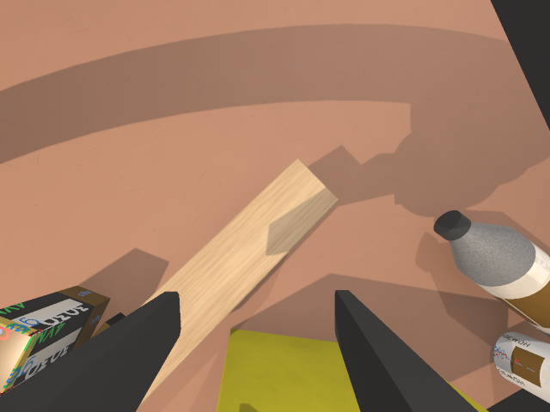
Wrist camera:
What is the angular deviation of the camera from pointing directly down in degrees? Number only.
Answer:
10
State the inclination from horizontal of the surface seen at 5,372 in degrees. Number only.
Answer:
2
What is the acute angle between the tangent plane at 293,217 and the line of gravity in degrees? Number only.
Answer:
90
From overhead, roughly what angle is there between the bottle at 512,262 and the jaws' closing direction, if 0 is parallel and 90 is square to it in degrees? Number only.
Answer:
36
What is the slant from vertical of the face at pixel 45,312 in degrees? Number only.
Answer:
0
